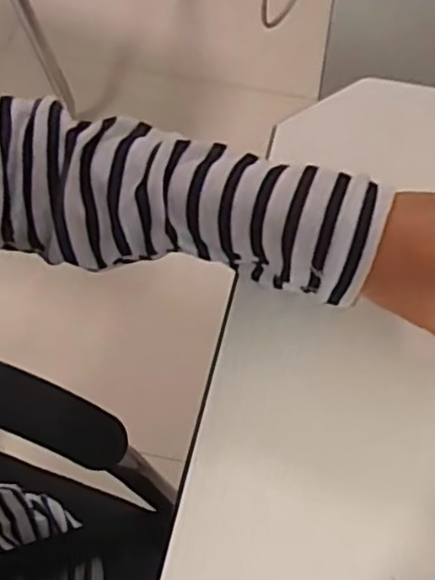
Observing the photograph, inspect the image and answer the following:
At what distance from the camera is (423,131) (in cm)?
44.3

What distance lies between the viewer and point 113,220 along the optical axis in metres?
0.334

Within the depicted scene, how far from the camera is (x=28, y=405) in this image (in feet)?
1.510

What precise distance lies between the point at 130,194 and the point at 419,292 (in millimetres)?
141

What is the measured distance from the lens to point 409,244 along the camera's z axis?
0.297 m

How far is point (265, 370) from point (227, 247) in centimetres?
7.0

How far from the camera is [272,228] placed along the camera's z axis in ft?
1.039

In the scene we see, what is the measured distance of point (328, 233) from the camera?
30.3 cm

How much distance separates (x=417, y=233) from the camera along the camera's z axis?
0.981ft

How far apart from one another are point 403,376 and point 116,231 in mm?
168

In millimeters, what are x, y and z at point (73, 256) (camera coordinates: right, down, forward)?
(-75, -15, 358)

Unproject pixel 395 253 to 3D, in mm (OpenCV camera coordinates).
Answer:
(79, -14, 298)

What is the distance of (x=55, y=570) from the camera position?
18.22 inches

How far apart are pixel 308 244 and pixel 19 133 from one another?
14.6 cm

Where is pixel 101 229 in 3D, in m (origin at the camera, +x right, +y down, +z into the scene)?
(-0.056, -0.027, 0.336)

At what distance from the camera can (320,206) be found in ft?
1.013

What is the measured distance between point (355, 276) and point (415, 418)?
0.093m

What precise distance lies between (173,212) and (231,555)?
16.7 centimetres
